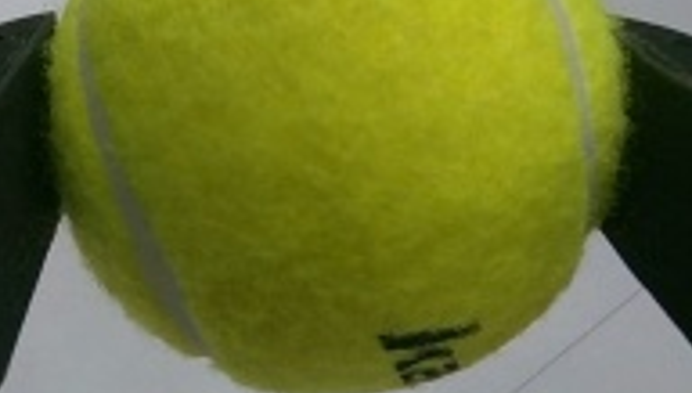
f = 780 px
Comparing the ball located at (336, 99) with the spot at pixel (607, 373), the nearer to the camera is the ball located at (336, 99).
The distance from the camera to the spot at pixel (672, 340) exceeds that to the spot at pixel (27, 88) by 8.7 inches.
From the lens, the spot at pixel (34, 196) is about 3.7 inches away.
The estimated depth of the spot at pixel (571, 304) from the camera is 12.2 inches.
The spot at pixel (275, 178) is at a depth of 3.1 inches.
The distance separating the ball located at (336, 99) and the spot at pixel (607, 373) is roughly 9.8 inches.
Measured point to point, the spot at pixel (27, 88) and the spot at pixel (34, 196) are 0.5 inches apart.
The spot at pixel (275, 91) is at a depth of 3.0 inches.
